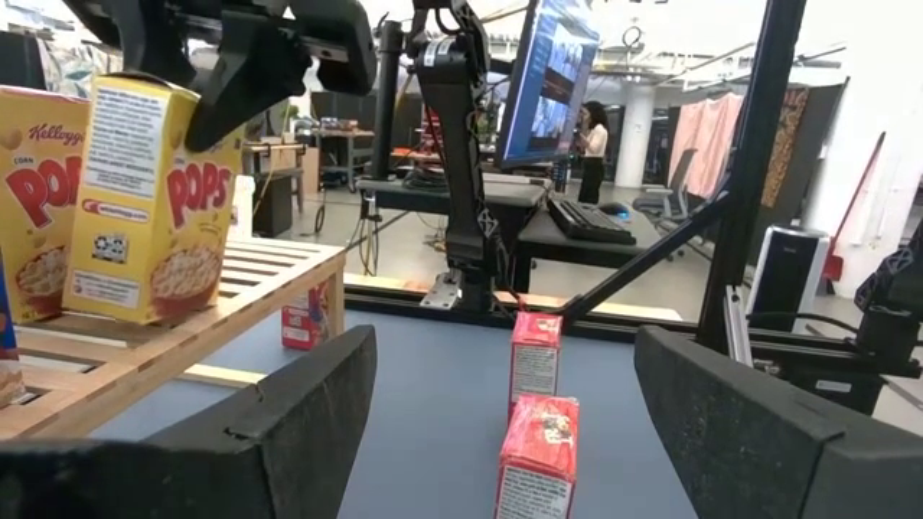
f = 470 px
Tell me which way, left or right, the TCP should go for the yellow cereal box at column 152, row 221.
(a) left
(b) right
a
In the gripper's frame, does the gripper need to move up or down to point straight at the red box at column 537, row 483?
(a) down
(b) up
a
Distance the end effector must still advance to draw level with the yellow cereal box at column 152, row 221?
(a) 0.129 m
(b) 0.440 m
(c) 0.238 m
a
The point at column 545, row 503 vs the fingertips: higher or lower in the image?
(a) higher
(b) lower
b
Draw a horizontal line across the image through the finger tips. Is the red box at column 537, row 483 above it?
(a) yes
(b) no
b
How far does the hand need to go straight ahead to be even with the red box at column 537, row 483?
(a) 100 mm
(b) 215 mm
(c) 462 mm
a
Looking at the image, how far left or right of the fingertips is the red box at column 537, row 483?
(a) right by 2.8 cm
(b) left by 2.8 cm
a
